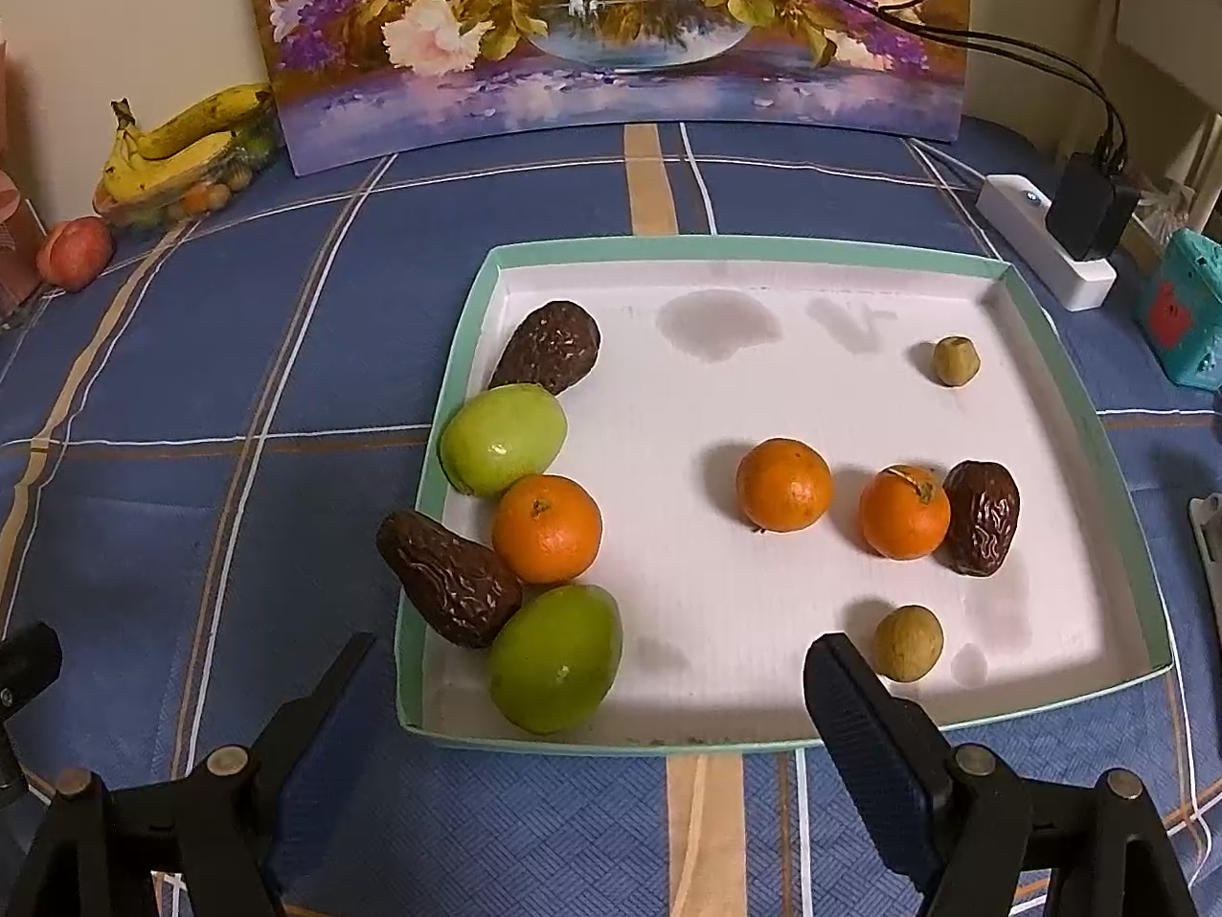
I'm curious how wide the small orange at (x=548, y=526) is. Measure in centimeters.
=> 3.8 centimeters.
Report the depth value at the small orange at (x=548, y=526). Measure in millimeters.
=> 193 millimeters.
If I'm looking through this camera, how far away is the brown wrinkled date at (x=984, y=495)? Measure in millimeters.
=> 185 millimeters.
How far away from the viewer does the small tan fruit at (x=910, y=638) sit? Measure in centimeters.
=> 17.0 centimeters.
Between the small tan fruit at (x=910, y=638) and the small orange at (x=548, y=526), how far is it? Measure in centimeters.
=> 12.8 centimeters.
